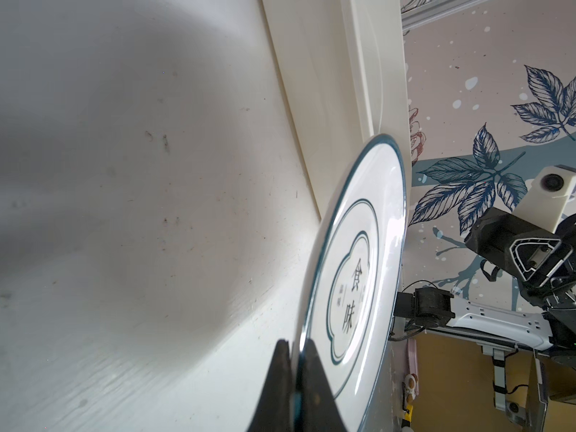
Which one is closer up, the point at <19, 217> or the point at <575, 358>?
For the point at <19, 217> versus the point at <575, 358>, closer to the camera is the point at <19, 217>.
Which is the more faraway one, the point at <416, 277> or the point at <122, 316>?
Of the point at <416, 277> and the point at <122, 316>, the one farther from the camera is the point at <416, 277>.
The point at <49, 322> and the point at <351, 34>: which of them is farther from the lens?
Between the point at <351, 34> and the point at <49, 322>, the one that lies farther from the camera is the point at <351, 34>.
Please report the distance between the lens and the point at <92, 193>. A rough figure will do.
Seen from the camera, the point at <92, 193> lies at a depth of 12 centimetres.
